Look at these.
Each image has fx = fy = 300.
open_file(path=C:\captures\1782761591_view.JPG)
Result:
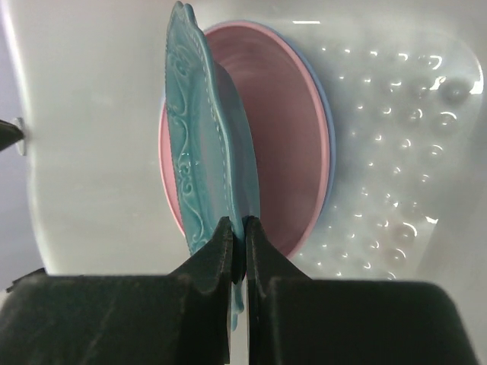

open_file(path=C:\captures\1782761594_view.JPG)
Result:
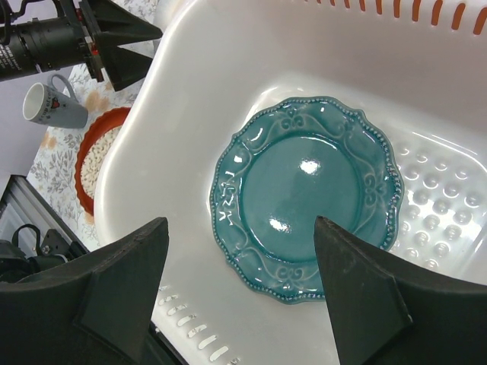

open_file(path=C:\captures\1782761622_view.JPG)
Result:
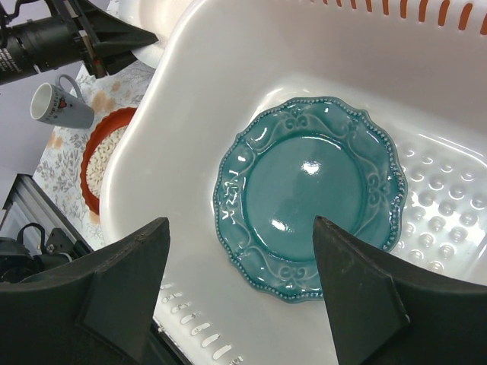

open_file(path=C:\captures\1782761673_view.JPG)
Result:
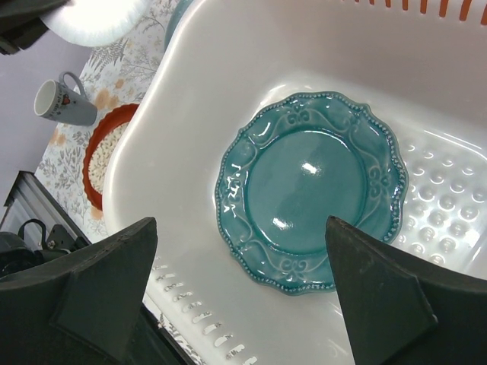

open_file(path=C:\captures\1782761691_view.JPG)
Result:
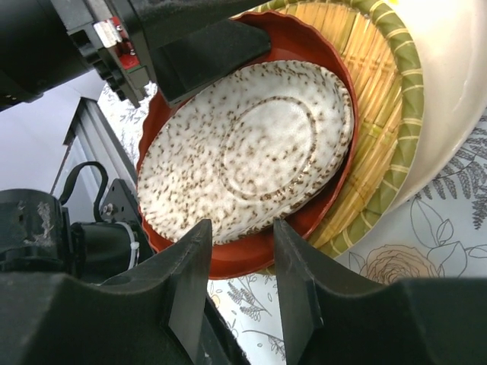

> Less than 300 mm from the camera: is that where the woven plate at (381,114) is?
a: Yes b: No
a
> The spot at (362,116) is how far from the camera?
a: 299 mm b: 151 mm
b
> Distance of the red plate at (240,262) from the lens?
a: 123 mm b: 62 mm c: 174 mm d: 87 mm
c
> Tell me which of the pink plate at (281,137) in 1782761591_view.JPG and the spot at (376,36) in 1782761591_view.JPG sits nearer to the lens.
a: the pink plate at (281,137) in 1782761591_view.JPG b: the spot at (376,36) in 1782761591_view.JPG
b
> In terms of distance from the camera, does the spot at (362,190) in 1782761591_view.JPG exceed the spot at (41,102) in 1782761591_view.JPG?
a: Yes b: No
b
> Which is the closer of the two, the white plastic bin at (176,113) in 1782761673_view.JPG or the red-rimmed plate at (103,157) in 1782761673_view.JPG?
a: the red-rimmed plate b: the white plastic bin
b
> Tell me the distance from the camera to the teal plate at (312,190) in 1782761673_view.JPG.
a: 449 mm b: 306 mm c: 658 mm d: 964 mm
b
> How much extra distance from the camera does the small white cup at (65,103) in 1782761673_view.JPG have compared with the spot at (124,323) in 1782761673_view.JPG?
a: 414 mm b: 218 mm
a
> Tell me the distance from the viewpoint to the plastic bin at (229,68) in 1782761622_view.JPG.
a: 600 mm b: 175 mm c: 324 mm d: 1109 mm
c
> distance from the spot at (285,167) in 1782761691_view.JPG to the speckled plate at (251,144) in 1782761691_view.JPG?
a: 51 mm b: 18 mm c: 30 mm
c
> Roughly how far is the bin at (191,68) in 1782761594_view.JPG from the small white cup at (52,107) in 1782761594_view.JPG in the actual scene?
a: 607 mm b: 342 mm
b
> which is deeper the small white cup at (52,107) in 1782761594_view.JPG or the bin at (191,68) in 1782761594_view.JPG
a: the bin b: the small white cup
b
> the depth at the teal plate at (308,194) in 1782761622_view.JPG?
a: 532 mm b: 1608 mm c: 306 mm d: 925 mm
c
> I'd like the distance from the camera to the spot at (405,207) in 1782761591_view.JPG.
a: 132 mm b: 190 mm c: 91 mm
b
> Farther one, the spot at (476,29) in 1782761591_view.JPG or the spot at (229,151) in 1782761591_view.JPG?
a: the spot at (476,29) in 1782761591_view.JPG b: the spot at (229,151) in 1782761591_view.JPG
a
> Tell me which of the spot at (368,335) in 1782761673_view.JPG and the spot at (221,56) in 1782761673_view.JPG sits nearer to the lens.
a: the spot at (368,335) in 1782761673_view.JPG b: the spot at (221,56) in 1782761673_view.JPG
a
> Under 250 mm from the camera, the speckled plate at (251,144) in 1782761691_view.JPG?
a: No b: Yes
b
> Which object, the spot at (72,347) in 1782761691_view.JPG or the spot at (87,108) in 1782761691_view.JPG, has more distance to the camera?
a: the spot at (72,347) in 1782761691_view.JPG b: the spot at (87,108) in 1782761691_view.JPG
b
